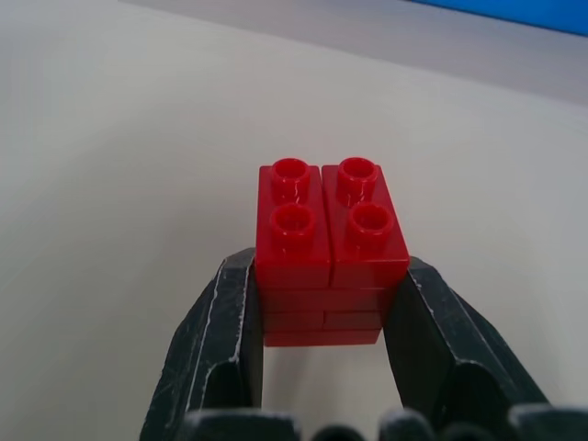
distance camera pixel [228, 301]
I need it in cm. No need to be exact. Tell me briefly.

7 cm, roughly.

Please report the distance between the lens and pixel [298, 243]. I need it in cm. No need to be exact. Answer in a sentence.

That's 7 cm.

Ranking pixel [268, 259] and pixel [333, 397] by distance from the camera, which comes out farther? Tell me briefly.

Pixel [333, 397], I'd say.

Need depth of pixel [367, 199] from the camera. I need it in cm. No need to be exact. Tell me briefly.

8 cm from the camera.

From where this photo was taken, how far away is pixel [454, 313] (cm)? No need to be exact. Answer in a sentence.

I'd estimate 6 cm.

